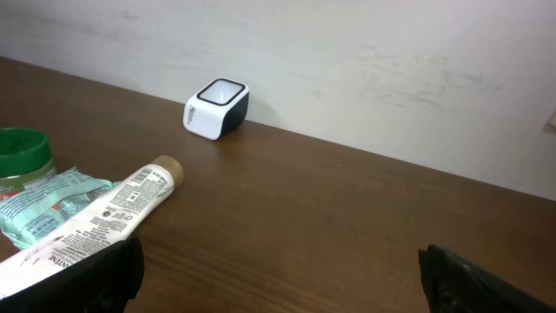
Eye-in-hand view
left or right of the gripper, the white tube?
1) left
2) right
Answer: 1) left
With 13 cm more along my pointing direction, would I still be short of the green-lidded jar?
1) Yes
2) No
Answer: 1) Yes
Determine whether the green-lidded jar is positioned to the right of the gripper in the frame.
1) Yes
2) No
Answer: 2) No
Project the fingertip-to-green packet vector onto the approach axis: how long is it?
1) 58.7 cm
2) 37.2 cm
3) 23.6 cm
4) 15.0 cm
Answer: 4) 15.0 cm
